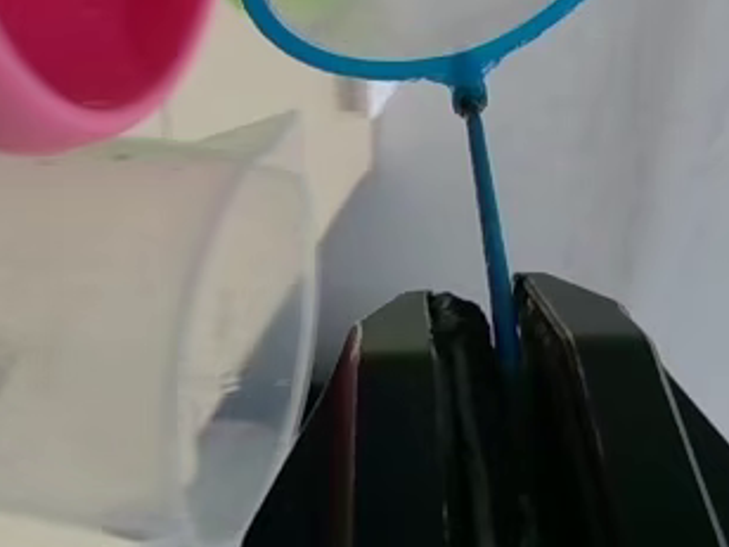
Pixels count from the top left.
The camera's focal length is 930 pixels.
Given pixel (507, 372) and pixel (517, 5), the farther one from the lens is pixel (517, 5).
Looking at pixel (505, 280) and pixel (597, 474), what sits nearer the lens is pixel (597, 474).
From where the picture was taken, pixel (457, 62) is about 16 centimetres away.
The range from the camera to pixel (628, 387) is 7 centimetres.
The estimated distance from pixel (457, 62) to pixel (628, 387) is 10 centimetres.
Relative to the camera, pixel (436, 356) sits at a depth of 7 centimetres.
